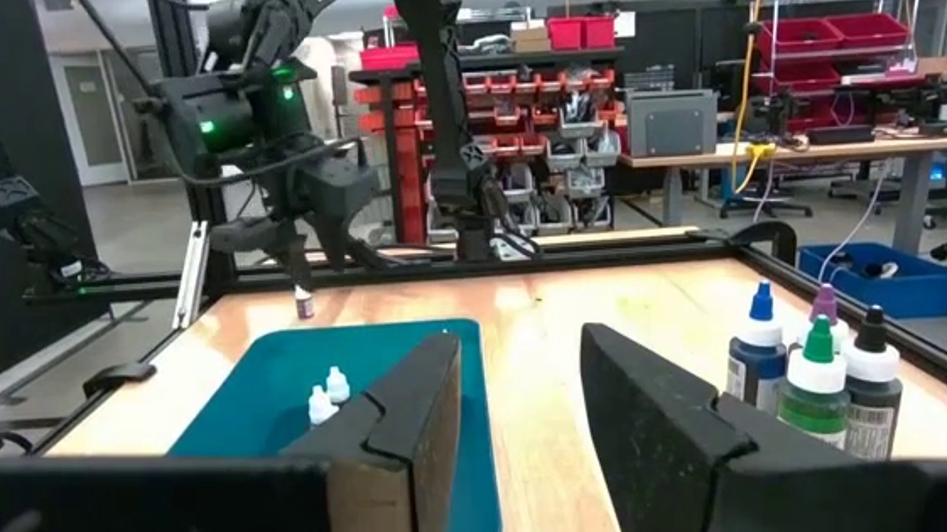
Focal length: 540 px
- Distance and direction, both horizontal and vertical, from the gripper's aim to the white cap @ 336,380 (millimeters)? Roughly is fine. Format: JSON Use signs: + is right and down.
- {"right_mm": -122, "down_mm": 200}
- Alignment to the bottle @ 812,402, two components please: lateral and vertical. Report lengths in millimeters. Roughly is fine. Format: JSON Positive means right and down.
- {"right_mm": 176, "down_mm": 125}
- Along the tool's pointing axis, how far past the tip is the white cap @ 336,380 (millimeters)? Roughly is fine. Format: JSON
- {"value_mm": 281}
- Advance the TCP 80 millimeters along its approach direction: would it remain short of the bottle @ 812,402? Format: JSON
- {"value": true}
